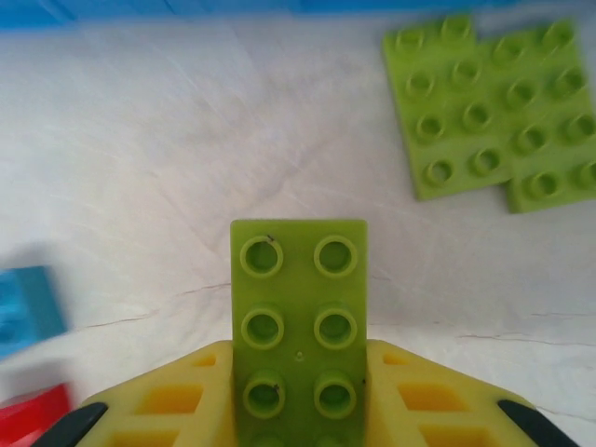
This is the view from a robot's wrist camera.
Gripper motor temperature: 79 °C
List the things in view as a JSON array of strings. ["green toy bricks", "blue block", "red object", "blue object along the top edge", "yellow gripper fingers with dark parts", "pale surface"]
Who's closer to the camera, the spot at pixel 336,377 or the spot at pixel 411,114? the spot at pixel 336,377
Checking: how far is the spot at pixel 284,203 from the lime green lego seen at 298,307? 6.9 centimeters
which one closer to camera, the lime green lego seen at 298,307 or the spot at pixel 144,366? the lime green lego seen at 298,307
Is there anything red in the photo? Yes, there is something red in the photo.
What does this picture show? A gripper with yellow fingers holds a green toy brick above a pale surface, with other colourful bricks or objects around it.
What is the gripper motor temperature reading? The gripper motor temperature is 79 °C.
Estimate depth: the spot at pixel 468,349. 13.5 centimeters
